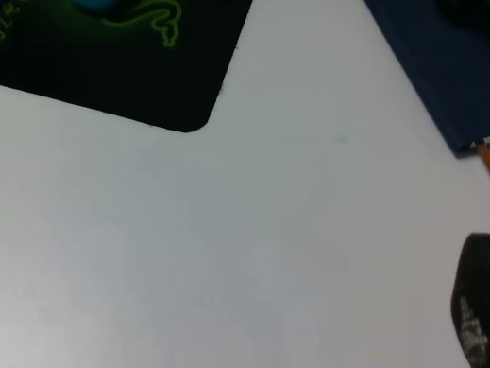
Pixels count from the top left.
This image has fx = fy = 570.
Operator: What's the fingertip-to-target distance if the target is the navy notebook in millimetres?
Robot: 357 mm
